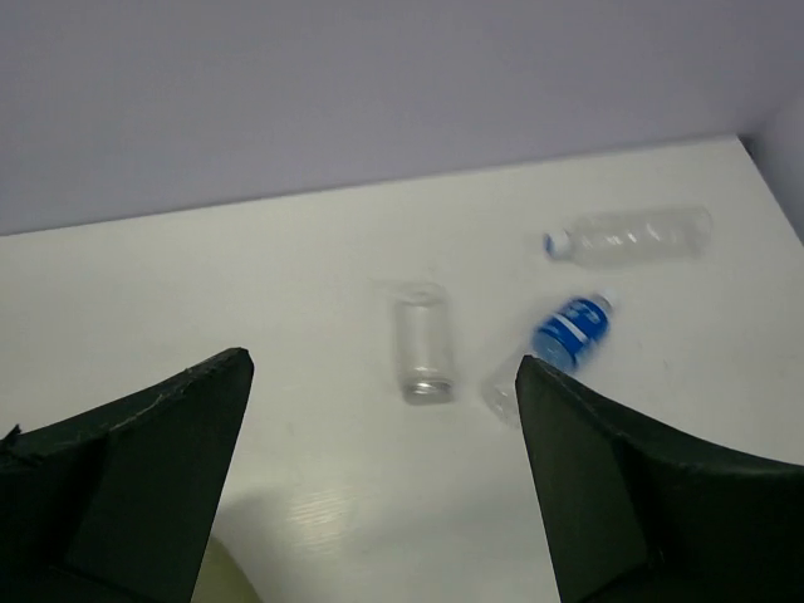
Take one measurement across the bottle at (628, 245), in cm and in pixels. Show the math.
Real span ~ 6.6 cm
Edge pixels: (626, 213), (630, 263)
Apparent span = sqrt((630 - 626)**2 + (263 - 213)**2) = 50 px
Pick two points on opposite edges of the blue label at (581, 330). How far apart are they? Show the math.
Real span ~ 5.5 cm
Edge pixels: (558, 311), (596, 343)
Apparent span = sqrt((596 - 558)**2 + (343 - 311)**2) = 50 px
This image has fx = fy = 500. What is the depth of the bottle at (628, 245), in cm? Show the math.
Distance = focal length * real span / apparent span = 500 * 6.6 / 50 = 66.0 cm
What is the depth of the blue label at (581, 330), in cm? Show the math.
Distance = focal length * real span / apparent span = 500 * 5.5 / 50 = 55.0 cm
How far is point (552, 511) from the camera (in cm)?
11.4
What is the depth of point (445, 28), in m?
0.48
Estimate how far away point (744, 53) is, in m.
0.59
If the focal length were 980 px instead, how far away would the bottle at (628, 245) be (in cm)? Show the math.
Distance = focal length * real span / apparent span = 980 * 6.6 / 50 = 129.4 cm
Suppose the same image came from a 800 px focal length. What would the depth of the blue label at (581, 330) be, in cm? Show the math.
Distance = focal length * real span / apparent span = 800 * 5.5 / 50 = 88.0 cm
